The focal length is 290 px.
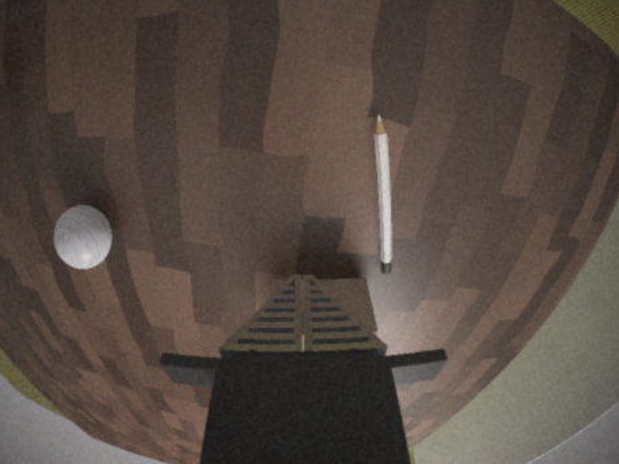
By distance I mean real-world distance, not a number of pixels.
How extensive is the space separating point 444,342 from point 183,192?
0.944 feet

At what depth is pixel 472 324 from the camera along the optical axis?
0.26m

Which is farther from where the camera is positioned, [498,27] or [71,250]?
[71,250]

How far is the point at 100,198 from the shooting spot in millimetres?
183

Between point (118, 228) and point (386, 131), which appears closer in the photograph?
point (386, 131)

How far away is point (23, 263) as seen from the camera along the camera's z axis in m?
0.22

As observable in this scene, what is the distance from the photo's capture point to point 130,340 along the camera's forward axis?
0.915 ft

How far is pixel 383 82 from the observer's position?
0.15 m

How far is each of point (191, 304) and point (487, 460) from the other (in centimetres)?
82.4

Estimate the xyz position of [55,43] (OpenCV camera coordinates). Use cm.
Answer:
(-17.3, -13.0, 11.6)

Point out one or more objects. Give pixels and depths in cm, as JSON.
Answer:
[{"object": "ball", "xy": [83, 236], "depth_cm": 15.6}, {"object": "pencil", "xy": [383, 195], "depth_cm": 17.8}]

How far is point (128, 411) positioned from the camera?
16.58 inches

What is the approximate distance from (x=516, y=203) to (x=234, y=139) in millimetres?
211

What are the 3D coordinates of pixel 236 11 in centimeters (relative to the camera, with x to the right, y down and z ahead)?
(-3.8, -12.0, 12.4)

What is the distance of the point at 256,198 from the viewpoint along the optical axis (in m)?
0.19

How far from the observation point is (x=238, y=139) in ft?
0.54

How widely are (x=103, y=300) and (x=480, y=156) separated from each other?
0.36 meters
